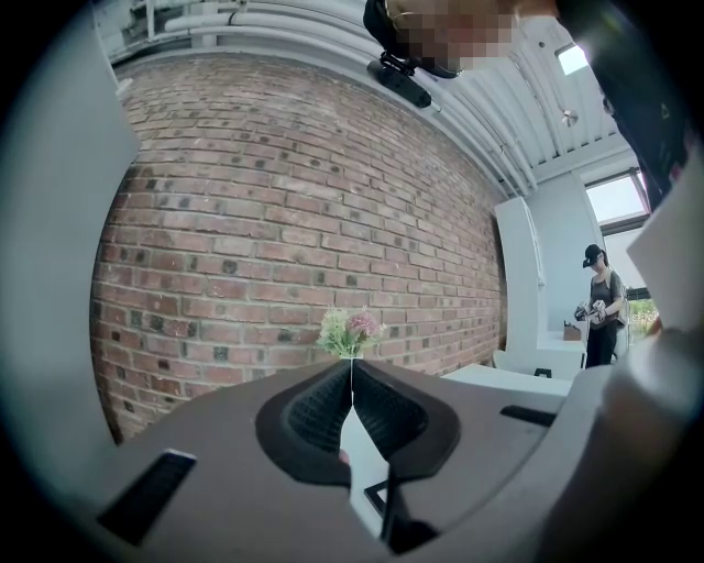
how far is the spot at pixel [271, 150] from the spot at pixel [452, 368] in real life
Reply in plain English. Somewhere around 129 cm.
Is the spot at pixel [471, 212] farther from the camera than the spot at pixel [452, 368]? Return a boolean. True
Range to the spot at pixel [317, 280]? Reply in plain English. Looks like 51 cm.
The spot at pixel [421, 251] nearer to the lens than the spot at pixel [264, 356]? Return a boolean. False
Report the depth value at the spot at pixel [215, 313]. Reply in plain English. Around 37 cm.
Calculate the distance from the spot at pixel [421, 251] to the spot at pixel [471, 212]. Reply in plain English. It comes to 73 cm.
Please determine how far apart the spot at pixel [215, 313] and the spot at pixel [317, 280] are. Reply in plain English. Straight line: 31 cm.
